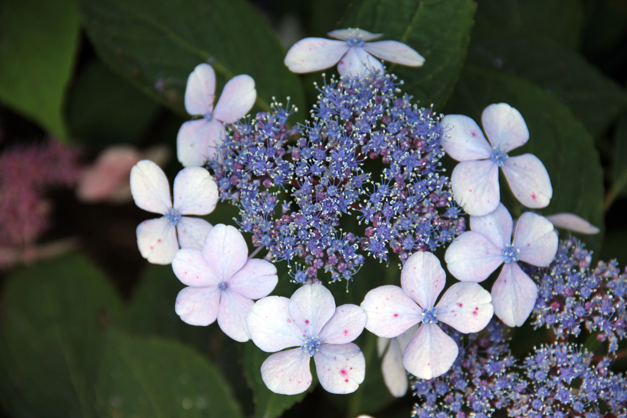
[request] open gripper how much for the cluster of tiny blue fertile flower at 341,178? Answer in a sentence.
[reply] It measures about 0.060 m.
[request] Measure the white sterile floret at 348,52 for me, longest side. Tell me briefly.
[reply] Approximately 0.037 m.
[request] Can u tell how long the flower petal at 314,54 is
Tell me briefly.
[reply] Maybe 0.019 m.
